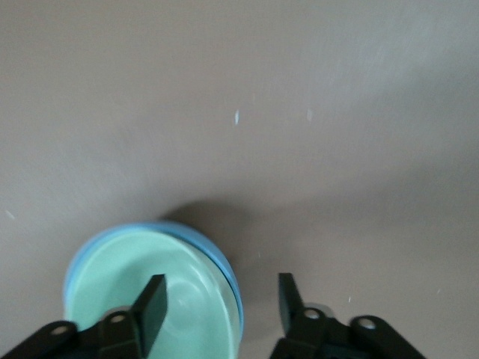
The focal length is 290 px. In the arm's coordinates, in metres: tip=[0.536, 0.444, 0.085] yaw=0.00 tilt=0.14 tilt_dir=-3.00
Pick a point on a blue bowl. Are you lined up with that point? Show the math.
Blue bowl: at (221, 262)
Going straight down, the gripper lands at: (240, 238)
Offset right in the image: about -0.006 m
Offset up in the image: about 0.001 m
Image right, in the arm's axes = (cos(yaw), sin(yaw)) = (cos(0.00), sin(0.00)) = (1.000, 0.000)
Image up, in the arm's axes = (-sin(yaw), cos(yaw)) = (0.000, 1.000)
Move = offset right * image right + offset up * image up = -0.006 * (1.000, 0.000) + 0.001 * (0.000, 1.000) = (-0.006, 0.001) m
Goal = tip + move = (0.536, 0.444) + (-0.006, 0.001) = (0.530, 0.445) m
Length of the move = sqrt((-0.006)^2 + 0.001^2) = 0.006 m
Lined up (within 0.02 m)? 0.006 < 0.02, so yes
